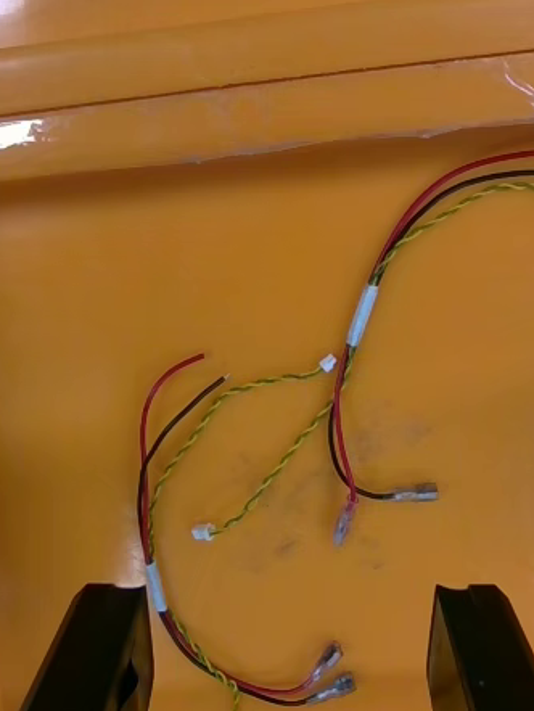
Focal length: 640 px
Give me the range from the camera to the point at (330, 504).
25.9 cm
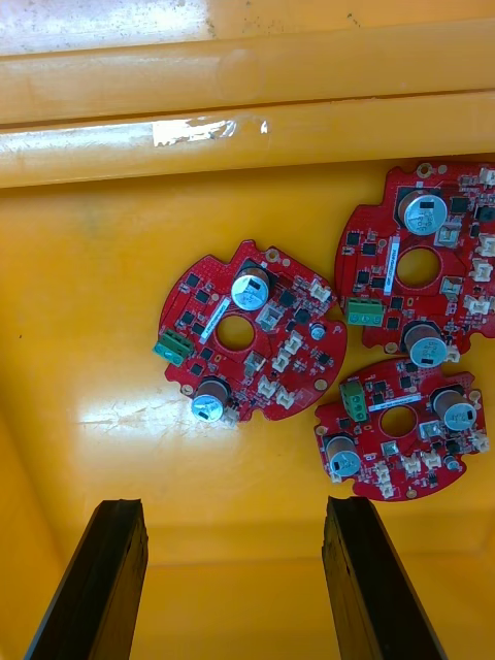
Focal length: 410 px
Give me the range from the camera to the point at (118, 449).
24.5 cm
